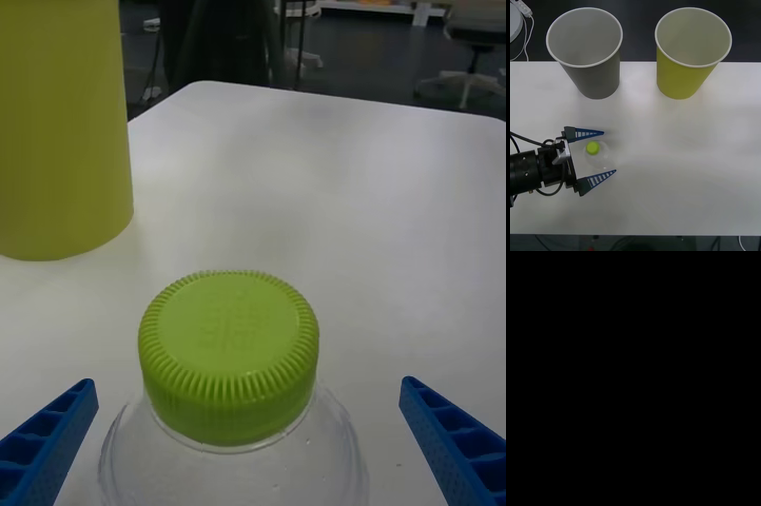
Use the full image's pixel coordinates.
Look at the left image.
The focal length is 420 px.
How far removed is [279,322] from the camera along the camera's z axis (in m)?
0.069

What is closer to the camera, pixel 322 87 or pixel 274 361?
pixel 274 361

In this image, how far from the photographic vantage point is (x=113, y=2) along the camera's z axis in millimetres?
338

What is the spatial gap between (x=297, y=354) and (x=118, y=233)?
1.328 ft

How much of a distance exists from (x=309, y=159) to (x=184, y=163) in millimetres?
174

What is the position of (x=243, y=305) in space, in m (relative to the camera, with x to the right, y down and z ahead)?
(-0.002, 0.009, 0.072)

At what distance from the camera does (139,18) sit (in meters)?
5.302

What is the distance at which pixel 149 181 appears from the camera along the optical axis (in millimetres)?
533

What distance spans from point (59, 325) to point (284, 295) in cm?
31.5

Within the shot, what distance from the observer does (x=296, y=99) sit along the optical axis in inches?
31.45

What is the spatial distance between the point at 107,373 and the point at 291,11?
369.4 cm

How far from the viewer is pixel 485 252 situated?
427mm

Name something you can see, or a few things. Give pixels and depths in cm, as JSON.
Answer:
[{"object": "lime-green cap", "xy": [229, 352], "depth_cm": 6.4}]

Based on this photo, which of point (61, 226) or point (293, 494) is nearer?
point (293, 494)

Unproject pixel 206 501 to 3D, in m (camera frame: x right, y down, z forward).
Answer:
(-0.008, 0.045, 0.073)

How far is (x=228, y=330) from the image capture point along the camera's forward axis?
2.67 inches

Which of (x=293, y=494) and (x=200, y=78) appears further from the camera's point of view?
(x=200, y=78)

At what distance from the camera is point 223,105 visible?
30.18 inches
